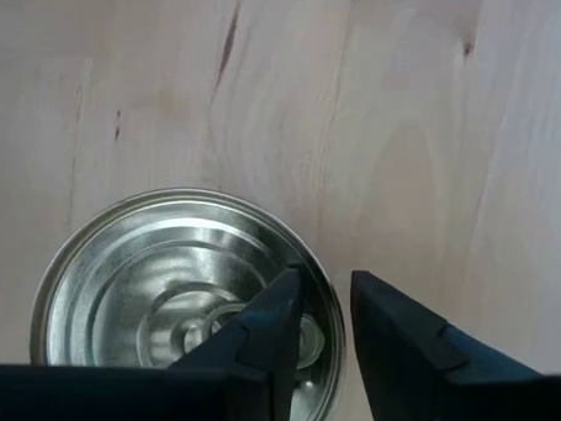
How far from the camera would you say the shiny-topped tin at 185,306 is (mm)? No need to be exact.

106 millimeters

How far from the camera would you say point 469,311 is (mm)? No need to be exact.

129 millimeters

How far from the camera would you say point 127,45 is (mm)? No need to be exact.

130 millimeters

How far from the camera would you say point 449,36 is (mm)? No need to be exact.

126 millimeters

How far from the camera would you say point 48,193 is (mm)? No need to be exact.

131 millimeters

